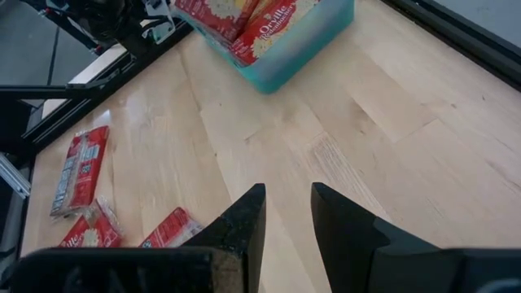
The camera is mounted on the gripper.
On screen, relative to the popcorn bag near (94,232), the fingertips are higher.
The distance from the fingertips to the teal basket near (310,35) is 29 cm.
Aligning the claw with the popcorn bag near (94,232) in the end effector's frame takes 26 cm to the left and 20 cm down.
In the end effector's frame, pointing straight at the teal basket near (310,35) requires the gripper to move up.
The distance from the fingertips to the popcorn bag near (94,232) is 39 cm.
